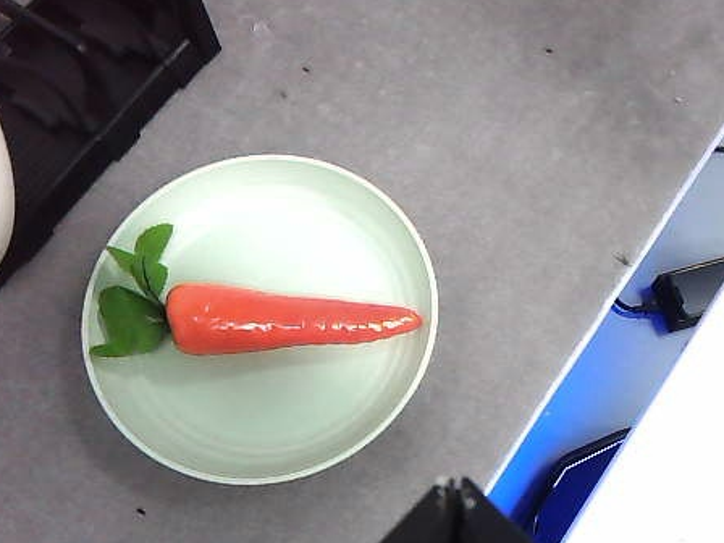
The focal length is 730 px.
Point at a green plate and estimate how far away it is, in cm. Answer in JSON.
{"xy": [275, 223], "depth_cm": 45.2}
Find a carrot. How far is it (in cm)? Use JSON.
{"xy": [214, 317], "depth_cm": 39.6}
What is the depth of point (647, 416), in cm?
42.2
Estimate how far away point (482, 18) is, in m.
0.507
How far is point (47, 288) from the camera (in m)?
0.444
